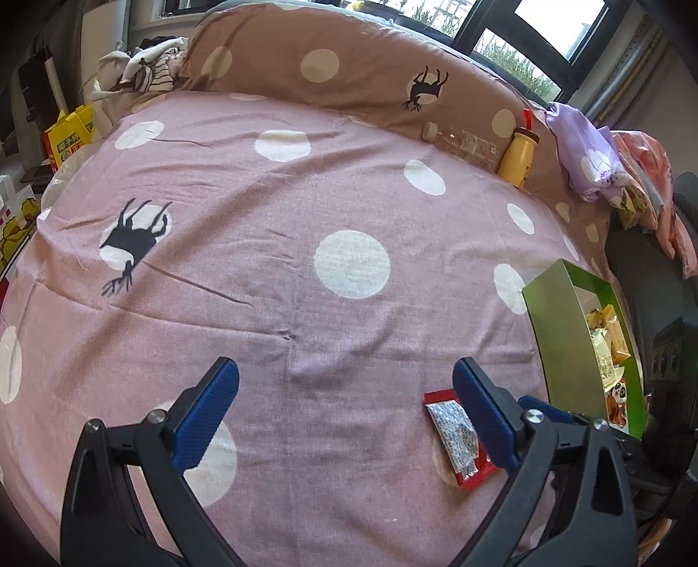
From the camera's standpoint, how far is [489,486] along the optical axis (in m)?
0.149

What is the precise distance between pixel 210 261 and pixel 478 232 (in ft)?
1.007

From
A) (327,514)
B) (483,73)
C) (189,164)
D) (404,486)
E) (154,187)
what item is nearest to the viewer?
(327,514)

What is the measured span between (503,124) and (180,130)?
0.593m

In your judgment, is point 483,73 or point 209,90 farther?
point 483,73

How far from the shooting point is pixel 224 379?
0.095 meters

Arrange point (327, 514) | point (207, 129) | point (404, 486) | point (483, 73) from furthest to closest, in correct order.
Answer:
point (483, 73) → point (207, 129) → point (404, 486) → point (327, 514)

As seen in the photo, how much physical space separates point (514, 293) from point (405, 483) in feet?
0.801

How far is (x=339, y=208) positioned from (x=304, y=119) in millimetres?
186

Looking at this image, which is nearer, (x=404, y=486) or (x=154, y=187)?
(x=404, y=486)

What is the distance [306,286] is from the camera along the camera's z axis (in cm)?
20.1

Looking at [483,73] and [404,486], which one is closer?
[404,486]

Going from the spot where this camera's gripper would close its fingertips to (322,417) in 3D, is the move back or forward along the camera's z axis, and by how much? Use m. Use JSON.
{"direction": "forward", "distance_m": 0.025}

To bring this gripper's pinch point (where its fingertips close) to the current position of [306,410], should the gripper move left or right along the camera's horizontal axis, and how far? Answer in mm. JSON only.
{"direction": "left", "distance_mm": 27}

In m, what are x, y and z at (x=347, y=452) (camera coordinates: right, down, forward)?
(-0.002, 0.107, 0.146)

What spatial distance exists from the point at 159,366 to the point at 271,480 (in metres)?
0.100

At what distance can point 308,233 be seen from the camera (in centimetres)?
22.7

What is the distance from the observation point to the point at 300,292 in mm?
197

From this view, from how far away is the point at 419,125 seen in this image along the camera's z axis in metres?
0.435

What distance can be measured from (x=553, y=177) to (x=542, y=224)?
20.7cm

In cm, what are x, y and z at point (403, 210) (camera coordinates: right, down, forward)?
(6.0, -8.3, 28.4)

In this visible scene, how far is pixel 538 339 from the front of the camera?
0.250 m

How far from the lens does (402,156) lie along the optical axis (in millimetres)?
346

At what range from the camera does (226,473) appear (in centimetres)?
11.6

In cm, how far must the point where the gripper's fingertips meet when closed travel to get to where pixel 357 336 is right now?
6.2

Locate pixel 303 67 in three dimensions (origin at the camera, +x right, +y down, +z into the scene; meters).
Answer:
(-0.081, -0.382, 0.348)

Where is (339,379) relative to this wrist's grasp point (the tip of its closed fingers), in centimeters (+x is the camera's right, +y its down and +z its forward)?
(-0.7, 2.9, 4.2)
